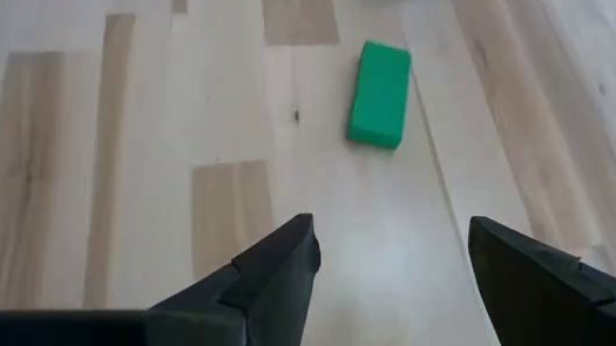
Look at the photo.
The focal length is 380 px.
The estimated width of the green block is 1 in.
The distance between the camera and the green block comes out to 8 in.
